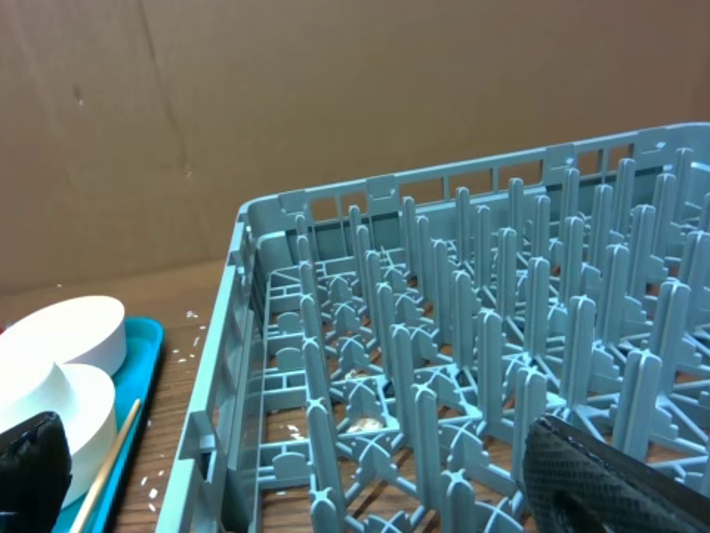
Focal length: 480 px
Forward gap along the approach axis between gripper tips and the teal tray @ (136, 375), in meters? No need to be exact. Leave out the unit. 0.27
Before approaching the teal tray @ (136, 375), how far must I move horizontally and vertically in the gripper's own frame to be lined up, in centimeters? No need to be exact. 14 left, then 19 down
